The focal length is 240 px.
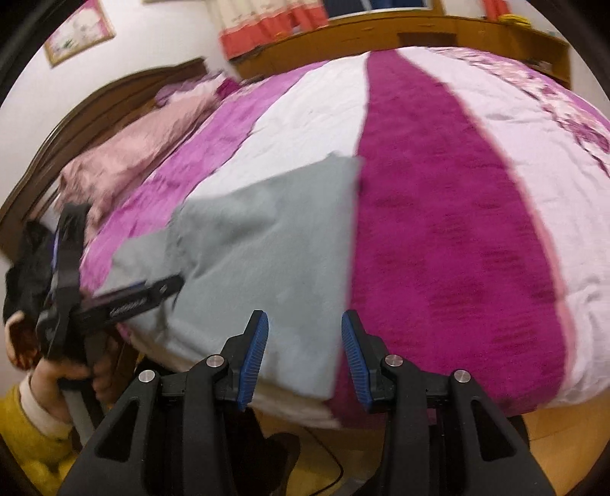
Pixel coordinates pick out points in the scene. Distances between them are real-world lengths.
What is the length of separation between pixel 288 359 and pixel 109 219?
2.139 ft

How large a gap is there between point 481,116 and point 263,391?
0.423 m

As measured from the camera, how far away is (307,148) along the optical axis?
0.316 meters

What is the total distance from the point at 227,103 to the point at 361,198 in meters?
1.087

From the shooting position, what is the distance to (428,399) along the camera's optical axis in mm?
61

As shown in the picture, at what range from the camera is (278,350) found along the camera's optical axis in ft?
0.473

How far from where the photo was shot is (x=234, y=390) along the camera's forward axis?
0.216 ft

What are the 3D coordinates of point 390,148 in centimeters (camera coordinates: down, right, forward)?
(-12.5, 10.0, 24.2)

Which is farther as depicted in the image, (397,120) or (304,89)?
(304,89)

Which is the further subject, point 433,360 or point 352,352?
point 433,360

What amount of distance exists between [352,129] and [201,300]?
0.299m

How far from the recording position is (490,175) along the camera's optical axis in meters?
0.167

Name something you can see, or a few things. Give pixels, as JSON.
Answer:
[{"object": "headboard", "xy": [95, 114]}]

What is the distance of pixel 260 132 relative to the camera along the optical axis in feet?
1.550

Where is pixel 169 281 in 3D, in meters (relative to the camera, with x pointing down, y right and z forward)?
(0.024, -0.130, 0.197)

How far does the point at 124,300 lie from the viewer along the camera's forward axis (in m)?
0.141

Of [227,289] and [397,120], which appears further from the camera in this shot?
[397,120]

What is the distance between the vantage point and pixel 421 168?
0.204 m
